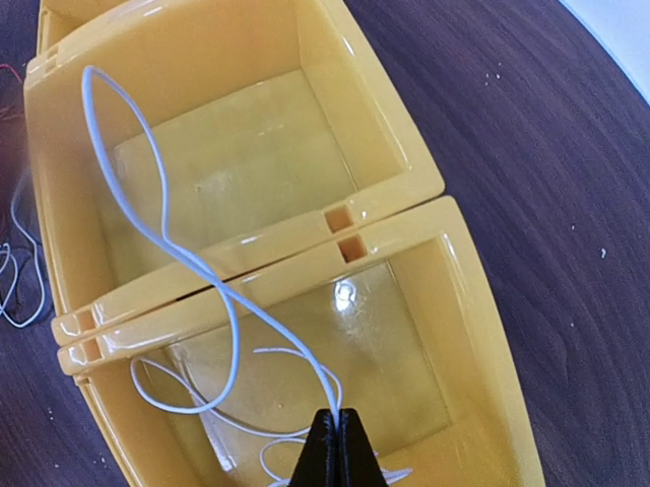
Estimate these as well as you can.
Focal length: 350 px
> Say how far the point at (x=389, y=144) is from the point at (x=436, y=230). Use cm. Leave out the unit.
3.1
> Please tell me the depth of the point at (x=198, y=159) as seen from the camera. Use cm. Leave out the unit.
17.6
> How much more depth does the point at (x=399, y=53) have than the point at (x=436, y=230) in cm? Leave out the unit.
9.6
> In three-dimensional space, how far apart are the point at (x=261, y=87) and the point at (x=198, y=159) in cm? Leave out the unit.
5.5
